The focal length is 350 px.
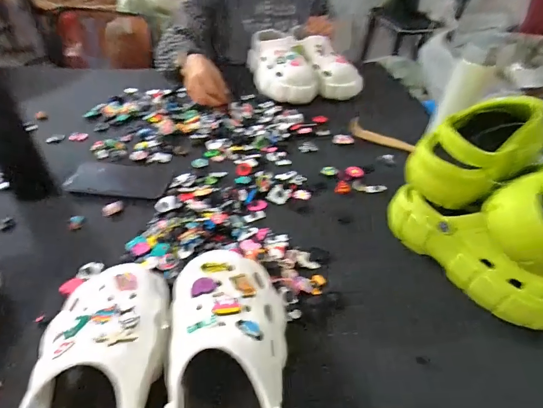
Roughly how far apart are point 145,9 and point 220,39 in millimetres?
809

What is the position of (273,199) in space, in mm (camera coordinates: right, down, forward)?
(4, -8, 589)

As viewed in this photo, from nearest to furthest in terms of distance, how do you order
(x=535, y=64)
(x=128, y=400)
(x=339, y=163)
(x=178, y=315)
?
1. (x=128, y=400)
2. (x=178, y=315)
3. (x=339, y=163)
4. (x=535, y=64)

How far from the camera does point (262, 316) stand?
0.35 metres

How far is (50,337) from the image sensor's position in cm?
35.3

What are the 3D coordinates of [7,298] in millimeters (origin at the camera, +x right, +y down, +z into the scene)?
(-324, 116, 428)

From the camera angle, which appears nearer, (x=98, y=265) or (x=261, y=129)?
(x=98, y=265)

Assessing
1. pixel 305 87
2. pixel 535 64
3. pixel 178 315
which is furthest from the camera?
pixel 535 64

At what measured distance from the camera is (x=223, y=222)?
529mm

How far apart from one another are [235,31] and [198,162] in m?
0.49

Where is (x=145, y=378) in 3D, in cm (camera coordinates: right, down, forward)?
(-11.4, 15.8, 31.5)

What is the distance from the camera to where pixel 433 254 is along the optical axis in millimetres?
493

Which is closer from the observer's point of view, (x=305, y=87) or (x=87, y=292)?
(x=87, y=292)

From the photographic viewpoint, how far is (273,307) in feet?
1.23

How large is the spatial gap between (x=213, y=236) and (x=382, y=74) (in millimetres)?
960

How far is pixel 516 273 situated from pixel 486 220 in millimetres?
79

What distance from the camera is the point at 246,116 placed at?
30.57 inches

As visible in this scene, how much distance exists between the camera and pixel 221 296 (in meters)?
0.35

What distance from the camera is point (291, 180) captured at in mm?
615

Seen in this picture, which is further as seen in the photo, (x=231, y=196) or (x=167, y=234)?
(x=231, y=196)

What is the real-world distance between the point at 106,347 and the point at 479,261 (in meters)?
0.43

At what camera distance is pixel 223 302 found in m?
0.35

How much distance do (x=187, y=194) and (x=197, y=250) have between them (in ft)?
0.41
